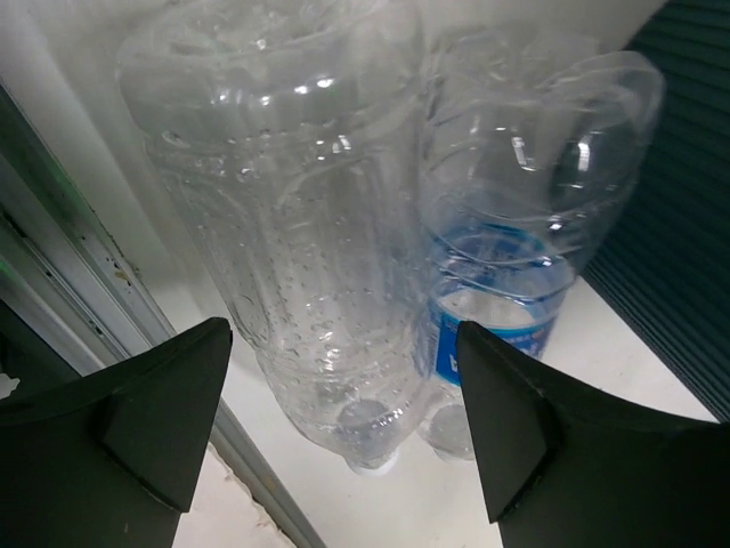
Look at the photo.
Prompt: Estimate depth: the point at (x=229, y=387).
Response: ~8.2 in

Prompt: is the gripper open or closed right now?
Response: it's open

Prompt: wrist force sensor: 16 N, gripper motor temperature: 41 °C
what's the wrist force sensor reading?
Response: the wrist force sensor reads 16 N.

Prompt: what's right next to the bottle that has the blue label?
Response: another clear plastic bottle

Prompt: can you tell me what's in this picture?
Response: two black gripper fingers are in front of a couple of clear, empty plastic bottles, one with a blue label, on a white surface.

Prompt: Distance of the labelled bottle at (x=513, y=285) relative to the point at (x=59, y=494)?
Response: ~5.4 in

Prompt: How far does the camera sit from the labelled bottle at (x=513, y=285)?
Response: ~6.1 in

